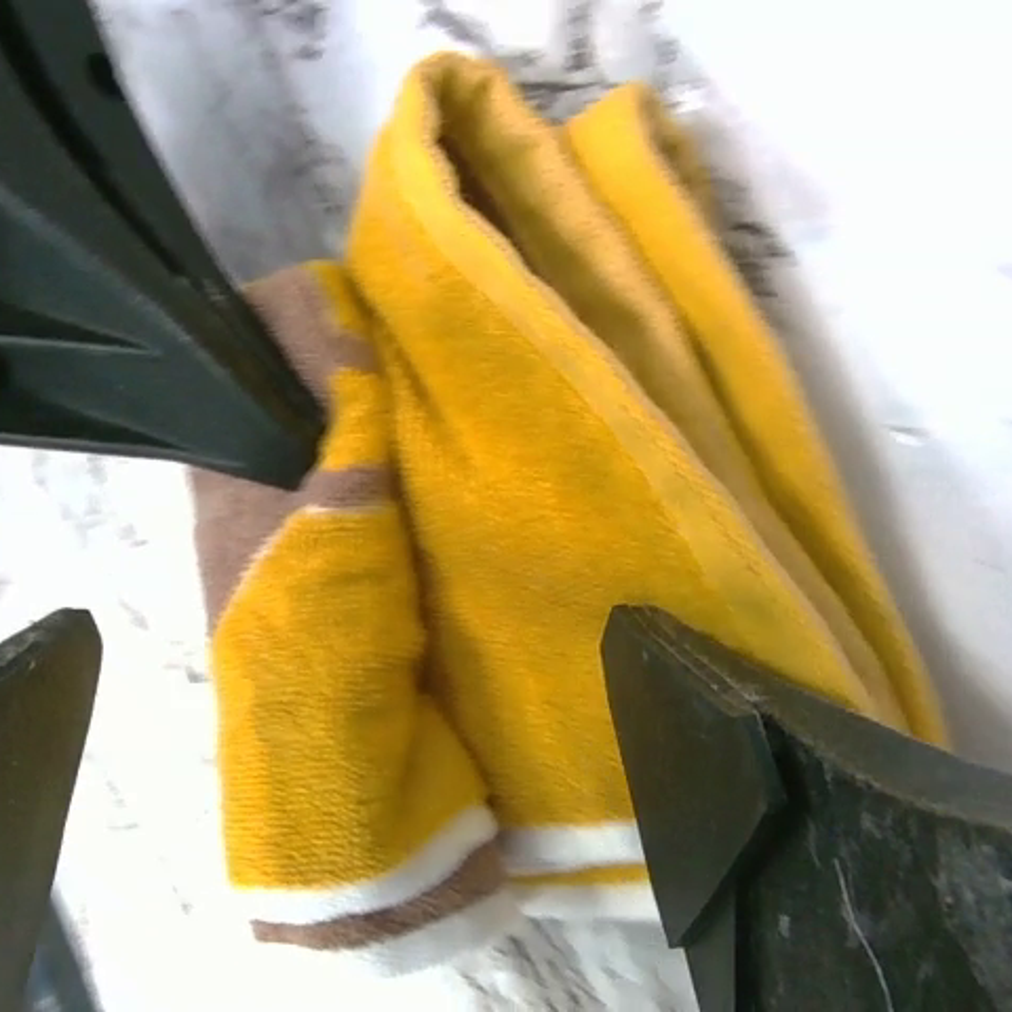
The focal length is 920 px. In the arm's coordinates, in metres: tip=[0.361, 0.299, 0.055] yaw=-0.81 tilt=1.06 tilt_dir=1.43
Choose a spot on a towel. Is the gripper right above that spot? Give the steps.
Towel: pixel (549, 483)
Going straight down, the gripper lands at: (469, 599)
Error right in the image ≈ 0.018 m
Error up in the image ≈ 0.023 m
Image right, in the arm's axes = (cos(yaw), sin(yaw)) = (cos(-0.81), sin(-0.81)) = (0.689, -0.724)
Image up, in the arm's axes = (-sin(yaw), cos(yaw)) = (0.724, 0.689)
Move = error right · image right + error up · image up = 0.018 · (0.689, -0.724) + 0.023 · (0.724, 0.689) = (0.029, 0.003) m
New position = tip + move = (0.361, 0.299) + (0.029, 0.003) = (0.390, 0.302) m
Distance to move = √(0.029² + 0.003²) = 0.029 m
Lined up (within 0.02 m)? 0.029 ≥ 0.02, so no
